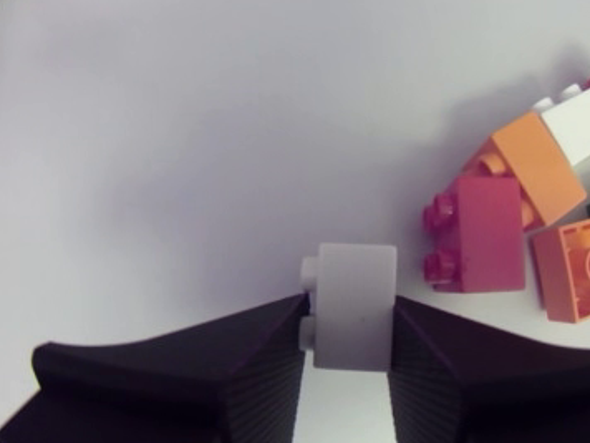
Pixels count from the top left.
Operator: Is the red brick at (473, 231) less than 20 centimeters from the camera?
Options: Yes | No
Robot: Yes
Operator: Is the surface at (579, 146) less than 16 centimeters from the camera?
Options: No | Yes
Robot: Yes
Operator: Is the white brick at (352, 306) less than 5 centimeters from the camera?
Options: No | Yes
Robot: No
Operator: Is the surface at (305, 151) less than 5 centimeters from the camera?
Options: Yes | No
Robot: No
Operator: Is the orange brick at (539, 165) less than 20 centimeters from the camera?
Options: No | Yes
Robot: Yes
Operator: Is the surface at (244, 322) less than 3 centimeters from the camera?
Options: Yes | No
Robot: No
